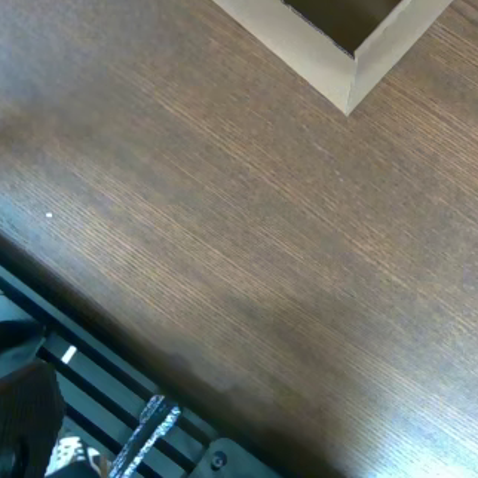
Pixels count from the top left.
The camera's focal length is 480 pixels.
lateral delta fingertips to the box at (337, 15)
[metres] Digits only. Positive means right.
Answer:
0.030
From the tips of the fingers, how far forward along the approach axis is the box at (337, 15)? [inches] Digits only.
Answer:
11.5
